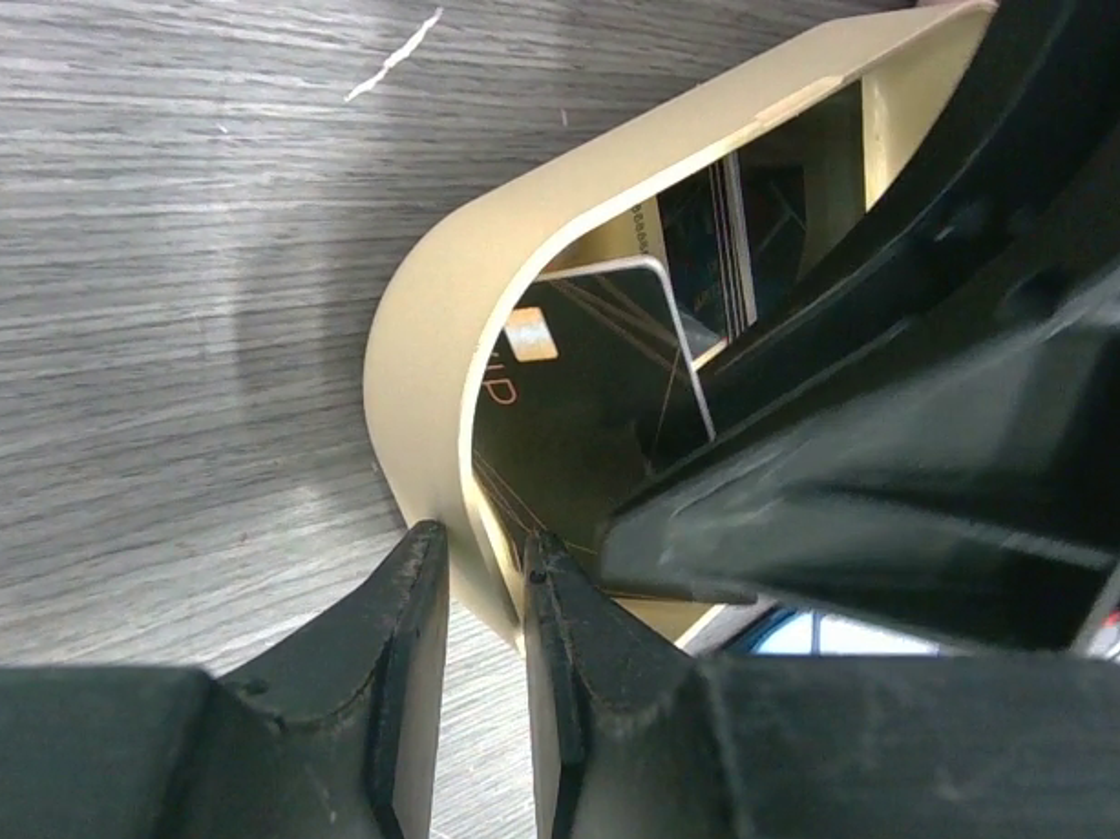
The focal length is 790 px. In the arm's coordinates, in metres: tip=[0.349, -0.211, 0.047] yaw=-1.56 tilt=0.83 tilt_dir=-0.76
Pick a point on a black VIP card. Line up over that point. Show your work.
Black VIP card: pixel (589, 373)
Going straight down, the gripper lands at: (398, 491)
Gap right in the image ≈ 0.025 m
Gap up in the image ≈ 0.029 m
Image right, in the arm's axes = (cos(yaw), sin(yaw)) = (cos(-1.56), sin(-1.56)) = (0.011, -1.000)
Image up, in the arm's axes = (-sin(yaw), cos(yaw)) = (1.000, 0.011)
Move = gap right × image right + gap up × image up = 0.025 × (0.011, -1.000) + 0.029 × (1.000, 0.011) = (0.029, -0.025) m
New position = tip + move = (0.349, -0.211) + (0.029, -0.025) = (0.378, -0.236) m
Distance to move = √(0.029² + (-0.025)²) = 0.038 m
Lined up to begin with (within 0.02 m)? 0.038 ≥ 0.02, so no
